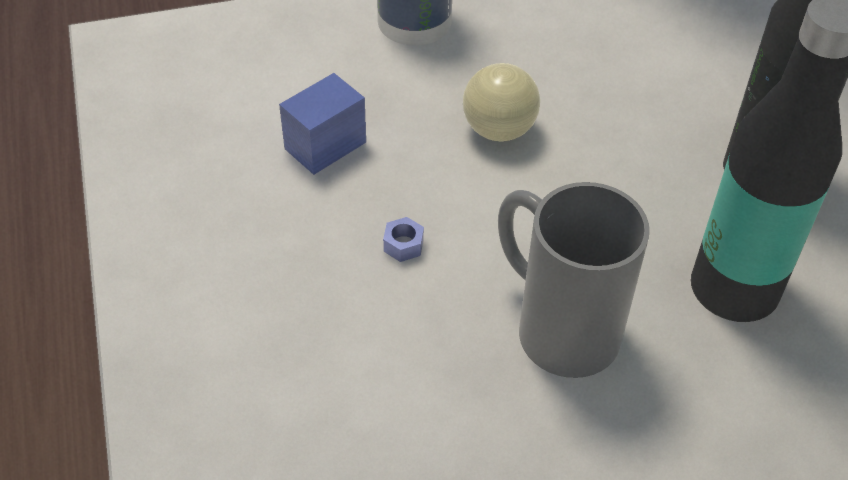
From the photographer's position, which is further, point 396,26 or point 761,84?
point 396,26

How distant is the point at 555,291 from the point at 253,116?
0.314m

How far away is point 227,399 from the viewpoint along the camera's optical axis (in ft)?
2.281

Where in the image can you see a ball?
[501, 102]

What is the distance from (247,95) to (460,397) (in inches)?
12.30

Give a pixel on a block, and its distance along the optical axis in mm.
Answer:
(323, 123), 787 mm

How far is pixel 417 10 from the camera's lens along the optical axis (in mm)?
880

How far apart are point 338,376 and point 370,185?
0.163 m

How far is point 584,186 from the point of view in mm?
664

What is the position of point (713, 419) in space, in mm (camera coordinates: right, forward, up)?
(178, 691, -110)

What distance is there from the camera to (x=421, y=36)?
0.901 m

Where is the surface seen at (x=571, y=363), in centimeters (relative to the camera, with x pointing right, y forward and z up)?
(9.1, 69.6, -7.6)

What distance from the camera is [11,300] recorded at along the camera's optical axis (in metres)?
1.814

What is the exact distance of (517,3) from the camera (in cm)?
94.3

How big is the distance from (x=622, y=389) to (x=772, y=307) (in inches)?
4.68

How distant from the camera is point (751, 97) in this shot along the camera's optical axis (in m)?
0.760

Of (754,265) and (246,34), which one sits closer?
(754,265)

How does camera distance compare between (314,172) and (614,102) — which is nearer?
(314,172)

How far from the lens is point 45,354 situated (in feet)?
5.738
